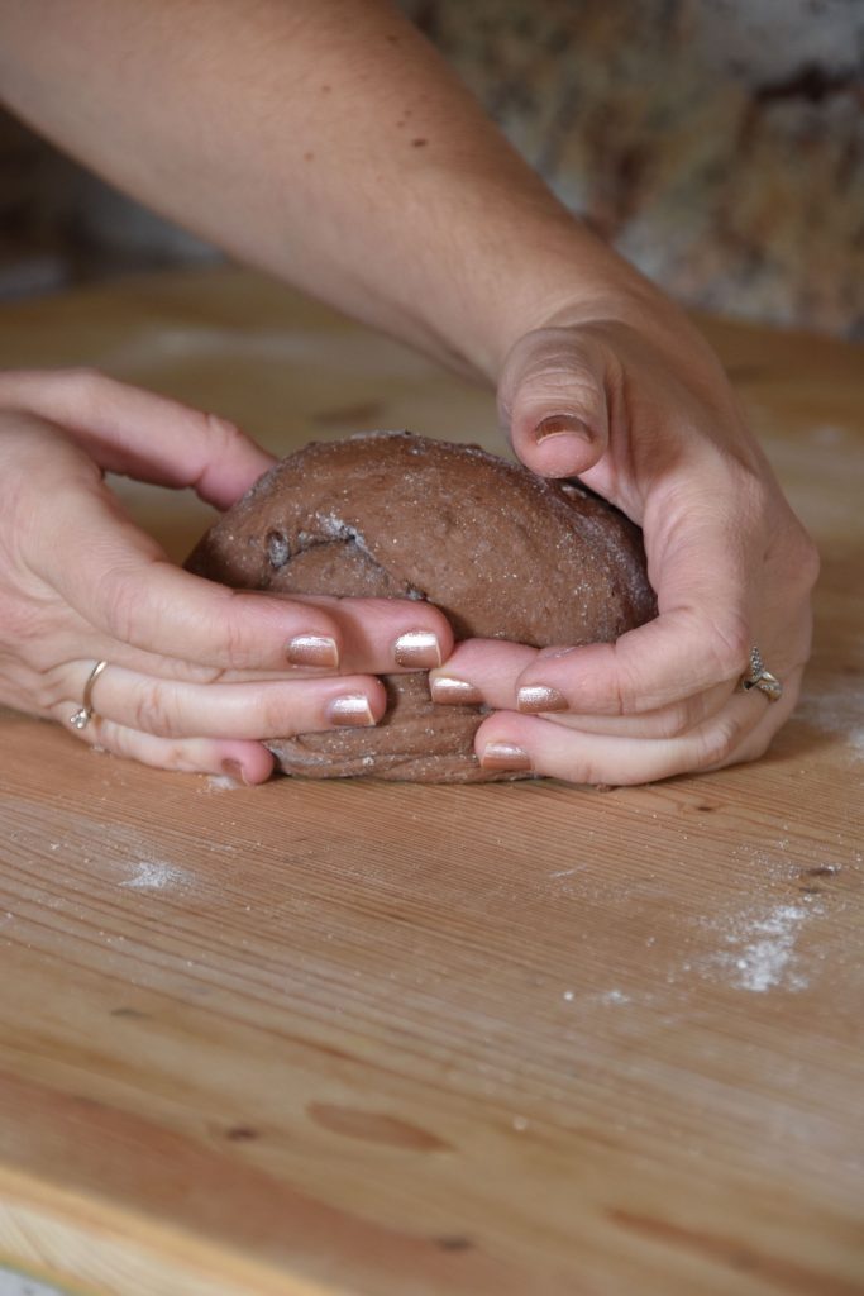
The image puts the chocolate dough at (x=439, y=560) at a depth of 74.1 cm.
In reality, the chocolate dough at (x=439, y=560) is 15.0 cm wide.
